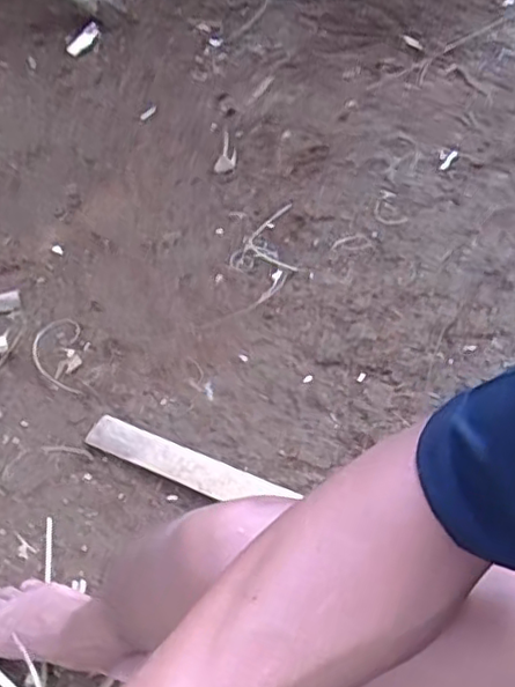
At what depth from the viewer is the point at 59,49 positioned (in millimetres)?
1638

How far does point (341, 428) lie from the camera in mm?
875

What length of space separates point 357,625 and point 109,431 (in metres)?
0.665

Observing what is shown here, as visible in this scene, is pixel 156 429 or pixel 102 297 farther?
pixel 102 297

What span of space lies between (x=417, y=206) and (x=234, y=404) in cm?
43.1

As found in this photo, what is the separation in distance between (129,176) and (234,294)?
0.351 m

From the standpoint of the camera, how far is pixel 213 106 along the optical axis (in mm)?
1407

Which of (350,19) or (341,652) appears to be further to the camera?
(350,19)

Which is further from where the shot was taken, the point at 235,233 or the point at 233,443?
the point at 235,233

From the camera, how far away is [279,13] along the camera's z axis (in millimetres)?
1604

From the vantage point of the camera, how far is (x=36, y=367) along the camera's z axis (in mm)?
1027

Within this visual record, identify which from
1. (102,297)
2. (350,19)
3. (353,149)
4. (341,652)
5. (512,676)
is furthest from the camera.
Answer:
(350,19)

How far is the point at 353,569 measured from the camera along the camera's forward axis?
0.281 m

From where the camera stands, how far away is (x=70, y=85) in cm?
154.1

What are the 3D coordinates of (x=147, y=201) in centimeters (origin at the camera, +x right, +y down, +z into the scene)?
(-17.6, -22.3, 123.7)

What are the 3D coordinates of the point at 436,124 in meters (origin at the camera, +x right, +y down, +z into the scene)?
(0.301, -0.356, 1.249)

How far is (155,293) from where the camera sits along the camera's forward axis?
42.73 inches

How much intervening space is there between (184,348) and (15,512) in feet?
1.022

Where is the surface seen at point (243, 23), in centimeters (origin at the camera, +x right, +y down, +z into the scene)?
(-2.3, -64.8, 160.7)

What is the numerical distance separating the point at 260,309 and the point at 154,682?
793mm

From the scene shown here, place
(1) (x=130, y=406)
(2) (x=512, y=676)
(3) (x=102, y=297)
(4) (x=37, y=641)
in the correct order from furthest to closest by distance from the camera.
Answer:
(3) (x=102, y=297)
(1) (x=130, y=406)
(4) (x=37, y=641)
(2) (x=512, y=676)

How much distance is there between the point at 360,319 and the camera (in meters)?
0.980

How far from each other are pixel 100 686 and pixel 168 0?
1.478 metres
